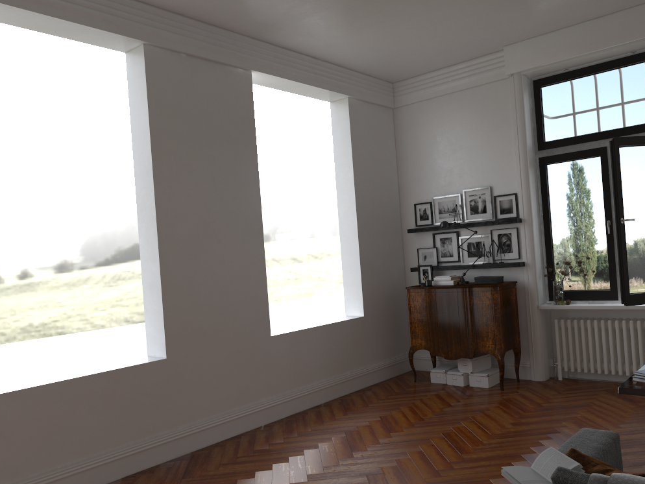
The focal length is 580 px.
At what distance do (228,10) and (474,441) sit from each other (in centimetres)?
443

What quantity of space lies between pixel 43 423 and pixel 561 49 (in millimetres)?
6262

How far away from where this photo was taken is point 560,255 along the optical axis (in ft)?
22.7

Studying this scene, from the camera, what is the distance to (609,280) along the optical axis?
21.5 feet

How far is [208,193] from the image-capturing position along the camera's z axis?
5519mm

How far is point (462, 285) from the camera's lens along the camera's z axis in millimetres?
6783

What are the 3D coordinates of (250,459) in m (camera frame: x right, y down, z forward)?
(-0.62, 1.84, 4.84)

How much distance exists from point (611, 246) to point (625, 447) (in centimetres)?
273

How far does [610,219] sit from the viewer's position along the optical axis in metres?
6.52

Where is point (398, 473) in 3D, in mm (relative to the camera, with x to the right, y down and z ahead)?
(569, 1743, 4293)

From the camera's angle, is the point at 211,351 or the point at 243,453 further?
the point at 211,351

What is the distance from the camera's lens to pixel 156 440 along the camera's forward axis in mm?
4873

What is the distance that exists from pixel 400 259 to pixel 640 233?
2993 mm

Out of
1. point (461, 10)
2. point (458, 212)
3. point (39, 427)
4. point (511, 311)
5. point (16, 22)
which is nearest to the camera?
point (39, 427)

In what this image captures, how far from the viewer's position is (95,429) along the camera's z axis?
177 inches

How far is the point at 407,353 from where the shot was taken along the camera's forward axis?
312 inches

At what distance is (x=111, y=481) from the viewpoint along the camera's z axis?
4.54 metres

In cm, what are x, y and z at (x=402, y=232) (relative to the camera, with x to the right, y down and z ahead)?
(112, -13, 802)

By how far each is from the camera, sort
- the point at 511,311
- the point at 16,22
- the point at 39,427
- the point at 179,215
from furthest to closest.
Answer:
the point at 511,311
the point at 179,215
the point at 16,22
the point at 39,427

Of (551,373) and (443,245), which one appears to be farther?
(443,245)

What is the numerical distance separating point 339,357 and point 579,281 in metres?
2.97

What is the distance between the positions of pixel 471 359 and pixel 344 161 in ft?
9.51

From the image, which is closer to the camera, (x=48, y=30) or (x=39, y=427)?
(x=39, y=427)
